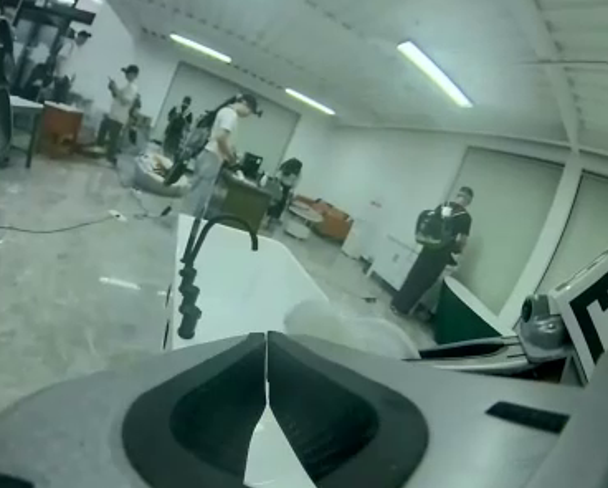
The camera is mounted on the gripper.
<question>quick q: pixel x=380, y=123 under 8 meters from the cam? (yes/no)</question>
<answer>Yes</answer>
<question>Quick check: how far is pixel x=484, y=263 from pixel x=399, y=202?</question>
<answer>Approx. 1.78 meters</answer>
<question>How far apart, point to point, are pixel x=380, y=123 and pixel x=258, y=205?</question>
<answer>Approx. 3.85 meters</answer>
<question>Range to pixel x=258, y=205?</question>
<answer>Approx. 2.49 meters</answer>
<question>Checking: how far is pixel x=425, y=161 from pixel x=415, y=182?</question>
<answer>Approx. 0.42 meters</answer>
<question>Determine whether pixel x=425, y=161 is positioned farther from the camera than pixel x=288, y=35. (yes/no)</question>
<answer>Yes</answer>
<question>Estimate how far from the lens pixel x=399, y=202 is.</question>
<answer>Approx. 4.35 meters</answer>
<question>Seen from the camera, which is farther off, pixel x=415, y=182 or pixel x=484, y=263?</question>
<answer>Pixel x=415, y=182</answer>
